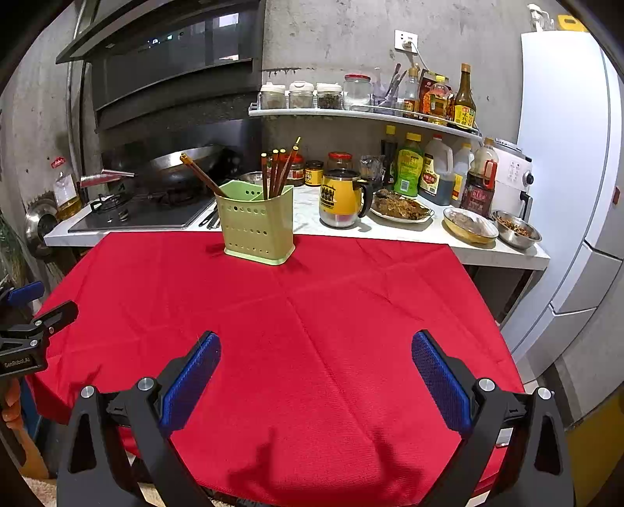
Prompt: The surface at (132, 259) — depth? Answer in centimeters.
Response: approximately 45.4 centimeters

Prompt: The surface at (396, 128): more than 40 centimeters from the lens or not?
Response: yep

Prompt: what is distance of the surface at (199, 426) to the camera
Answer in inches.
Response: approximately 8.1 inches

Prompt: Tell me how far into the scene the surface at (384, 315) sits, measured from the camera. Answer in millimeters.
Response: approximately 358 millimeters

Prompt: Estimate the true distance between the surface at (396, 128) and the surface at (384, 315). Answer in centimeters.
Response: approximately 70.5 centimeters

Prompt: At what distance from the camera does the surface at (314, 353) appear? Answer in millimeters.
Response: approximately 302 millimeters

